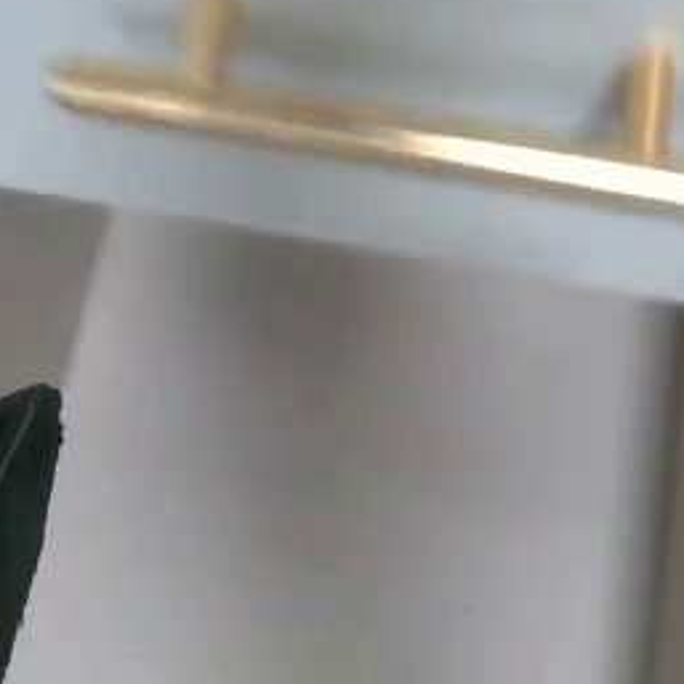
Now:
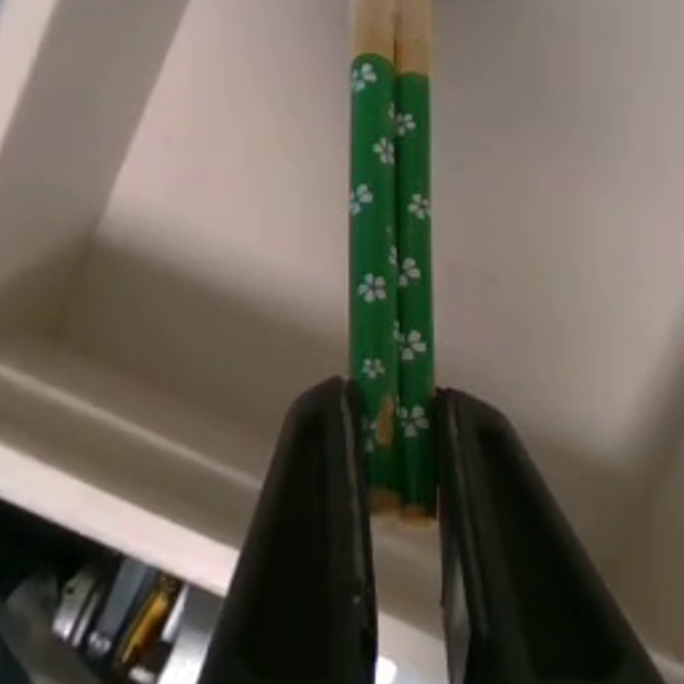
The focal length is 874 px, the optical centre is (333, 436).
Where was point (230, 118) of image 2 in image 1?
[71, 669]
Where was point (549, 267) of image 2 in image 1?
out of view
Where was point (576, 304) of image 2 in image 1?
out of view
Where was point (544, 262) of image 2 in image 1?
out of view
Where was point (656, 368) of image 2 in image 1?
out of view
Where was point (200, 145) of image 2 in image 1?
out of view
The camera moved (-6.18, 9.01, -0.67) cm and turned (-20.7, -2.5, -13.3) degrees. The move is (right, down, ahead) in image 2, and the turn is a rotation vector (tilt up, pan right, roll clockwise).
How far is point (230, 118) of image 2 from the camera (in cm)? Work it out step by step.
Match in image 1: (71, 669)
Lens distortion: small
With the camera's turn undone = (71, 669) rotated by (20.7, 2.5, 13.3) degrees = (107, 290)
Parallax in y = 290 - 118 = 172 px
Pixels from centre = 290 - 436 = -146 px
Depth = (focal length * move down - pixels from centre * move ahead) / parallax = (874 * 9.01 - (-146) * (-0.67)) / 172 = (7874.74 - 97.82) / 172 = 7776.92 / 172 = 45.2 cm
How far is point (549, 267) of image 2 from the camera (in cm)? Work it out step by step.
Match in image 1: out of view, so can't triangulate
Depth ≈ 44.8 cm
